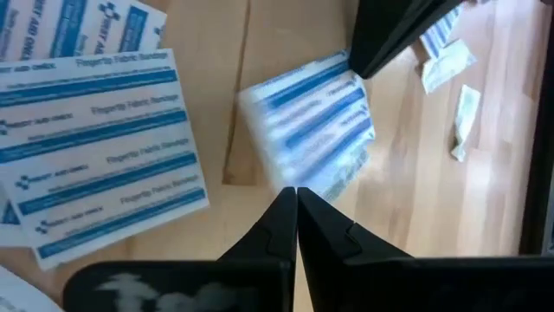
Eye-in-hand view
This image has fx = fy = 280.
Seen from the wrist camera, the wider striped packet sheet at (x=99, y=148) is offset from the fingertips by 0.072 m left.
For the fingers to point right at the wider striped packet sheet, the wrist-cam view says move up.
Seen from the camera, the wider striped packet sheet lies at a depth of 0.097 m.
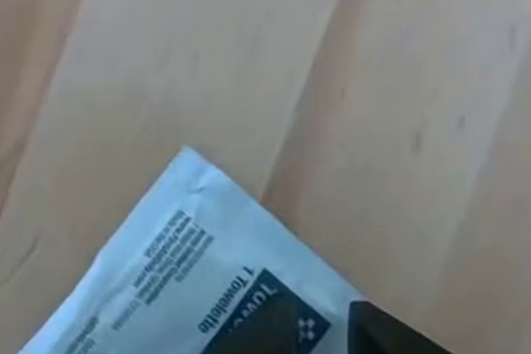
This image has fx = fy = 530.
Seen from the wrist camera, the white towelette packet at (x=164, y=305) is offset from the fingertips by 0.029 m left.
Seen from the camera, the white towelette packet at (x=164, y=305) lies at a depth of 0.099 m.
